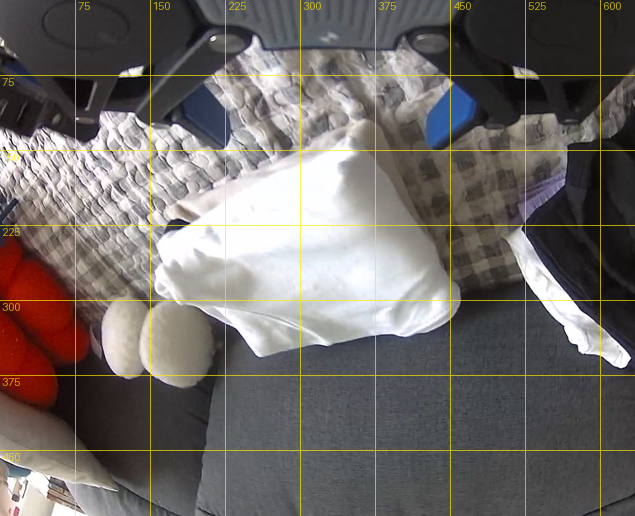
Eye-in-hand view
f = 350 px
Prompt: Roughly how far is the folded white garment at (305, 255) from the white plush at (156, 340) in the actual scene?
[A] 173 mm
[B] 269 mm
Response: B

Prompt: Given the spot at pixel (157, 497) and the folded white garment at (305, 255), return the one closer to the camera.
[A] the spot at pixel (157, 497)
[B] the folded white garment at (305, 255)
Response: B

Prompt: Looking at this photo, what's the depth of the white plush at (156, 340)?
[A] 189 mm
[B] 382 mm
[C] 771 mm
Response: B

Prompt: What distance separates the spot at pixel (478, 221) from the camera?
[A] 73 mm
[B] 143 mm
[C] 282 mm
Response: C

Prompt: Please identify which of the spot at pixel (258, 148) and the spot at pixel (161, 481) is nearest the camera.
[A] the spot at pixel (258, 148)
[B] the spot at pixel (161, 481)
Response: A

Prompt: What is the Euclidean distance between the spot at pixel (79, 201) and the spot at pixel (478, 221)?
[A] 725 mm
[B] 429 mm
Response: B

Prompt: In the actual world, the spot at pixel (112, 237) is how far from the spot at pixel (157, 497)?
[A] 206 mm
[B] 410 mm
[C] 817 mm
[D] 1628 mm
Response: B

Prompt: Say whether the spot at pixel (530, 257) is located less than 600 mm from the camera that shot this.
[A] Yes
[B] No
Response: A

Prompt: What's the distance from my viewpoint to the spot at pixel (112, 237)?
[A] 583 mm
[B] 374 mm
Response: B

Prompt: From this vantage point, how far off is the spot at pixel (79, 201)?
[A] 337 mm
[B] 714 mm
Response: A

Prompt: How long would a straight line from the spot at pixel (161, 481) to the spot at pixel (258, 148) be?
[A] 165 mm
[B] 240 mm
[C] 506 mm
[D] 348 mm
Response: C

